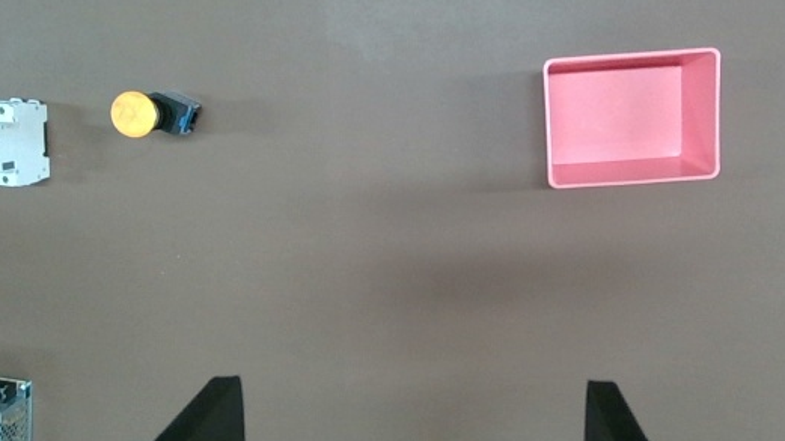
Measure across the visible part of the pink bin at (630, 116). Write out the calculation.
Actual span ~ 15.0 cm
Edge pixels: (546, 124), (718, 113)
Span in the image = sqrt((718 - 546)**2 + (124 - 113)**2) = 172 px
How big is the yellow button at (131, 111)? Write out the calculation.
Actual span ~ 3.8 cm
Edge pixels: (117, 97), (150, 130)
Span in the image = sqrt((150 - 117)**2 + (130 - 97)**2) = 47 px
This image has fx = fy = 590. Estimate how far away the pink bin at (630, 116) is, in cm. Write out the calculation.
Distance = focal length * actual span / span in the image = 590 * 15.0 / 172 = 51.5 cm
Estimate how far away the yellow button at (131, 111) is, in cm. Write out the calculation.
Distance = focal length * actual span / span in the image = 590 * 3.8 / 47 = 47.7 cm
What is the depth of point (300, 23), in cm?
54.5
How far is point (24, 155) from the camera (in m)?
0.55
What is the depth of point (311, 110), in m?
0.56
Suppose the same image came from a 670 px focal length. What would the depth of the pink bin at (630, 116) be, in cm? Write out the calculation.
Distance = focal length * actual span / span in the image = 670 * 15.0 / 172 = 58.4 cm
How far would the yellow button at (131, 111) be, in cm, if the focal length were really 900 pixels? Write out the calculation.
Distance = focal length * actual span / span in the image = 900 * 3.8 / 47 = 72.8 cm
